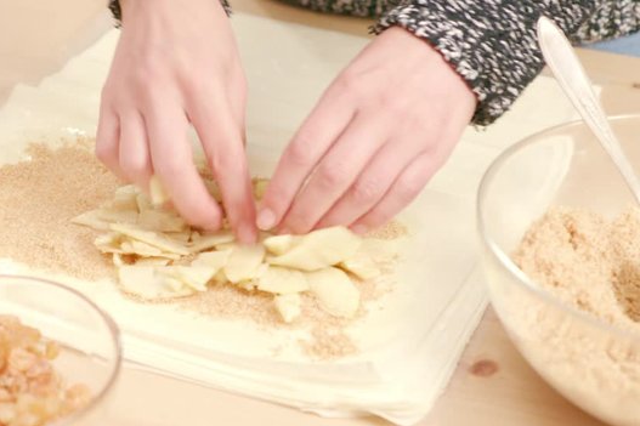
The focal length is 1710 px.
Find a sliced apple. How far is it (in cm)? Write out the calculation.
Location: (318, 249)
Edges: (270, 263), (361, 238)
Size in the image = √((361 − 270)² + (263 − 238)²) = 94 px
Actual size ≈ 5.0 cm
Depth = focal length × actual size ÷ size in the image = 1710 × 5.0 ÷ 94 = 91.0 cm
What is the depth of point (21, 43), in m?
1.161
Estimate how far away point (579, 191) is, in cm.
91.5
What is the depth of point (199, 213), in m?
0.910
